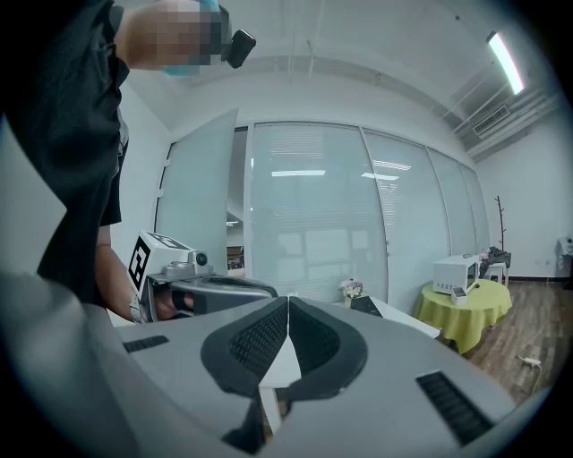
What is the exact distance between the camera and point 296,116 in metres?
1.13

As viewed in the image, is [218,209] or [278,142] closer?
[218,209]

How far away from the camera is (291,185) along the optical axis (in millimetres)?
1027

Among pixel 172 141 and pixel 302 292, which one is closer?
pixel 302 292

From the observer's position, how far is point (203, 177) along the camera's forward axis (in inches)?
33.01

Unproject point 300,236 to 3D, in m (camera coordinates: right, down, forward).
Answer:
(0.096, 0.062, 0.980)

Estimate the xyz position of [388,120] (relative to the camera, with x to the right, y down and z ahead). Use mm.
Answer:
(1243, -1330, 1170)

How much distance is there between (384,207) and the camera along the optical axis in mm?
1013

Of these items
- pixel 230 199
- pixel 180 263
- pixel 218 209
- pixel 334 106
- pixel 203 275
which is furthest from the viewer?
pixel 334 106

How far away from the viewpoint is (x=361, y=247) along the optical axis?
38.58 inches

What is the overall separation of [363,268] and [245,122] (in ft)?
5.54

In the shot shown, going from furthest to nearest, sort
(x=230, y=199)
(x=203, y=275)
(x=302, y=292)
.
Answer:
(x=230, y=199)
(x=302, y=292)
(x=203, y=275)

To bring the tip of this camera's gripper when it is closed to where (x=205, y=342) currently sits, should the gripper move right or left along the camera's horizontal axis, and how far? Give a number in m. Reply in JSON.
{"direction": "left", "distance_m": 0.026}

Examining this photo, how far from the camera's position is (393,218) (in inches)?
39.40

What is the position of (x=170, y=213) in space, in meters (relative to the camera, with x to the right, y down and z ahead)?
(-0.971, -0.123, 0.924)

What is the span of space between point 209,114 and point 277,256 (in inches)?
66.10

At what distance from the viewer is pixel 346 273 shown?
957 millimetres

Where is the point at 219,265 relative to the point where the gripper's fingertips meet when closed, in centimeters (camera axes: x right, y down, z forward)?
(-37.3, 15.7, 59.9)

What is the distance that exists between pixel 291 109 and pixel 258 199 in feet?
3.48

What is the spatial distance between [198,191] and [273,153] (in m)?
0.68

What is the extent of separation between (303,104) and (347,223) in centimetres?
135.2

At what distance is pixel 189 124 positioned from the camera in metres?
1.10

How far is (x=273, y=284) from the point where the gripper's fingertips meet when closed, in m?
0.90

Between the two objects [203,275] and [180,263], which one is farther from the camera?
[203,275]

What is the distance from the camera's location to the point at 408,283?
92.1 cm

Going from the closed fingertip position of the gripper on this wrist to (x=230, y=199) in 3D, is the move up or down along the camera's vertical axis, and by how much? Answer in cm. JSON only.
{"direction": "up", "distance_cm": 28.6}

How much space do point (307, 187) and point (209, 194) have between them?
70.5cm
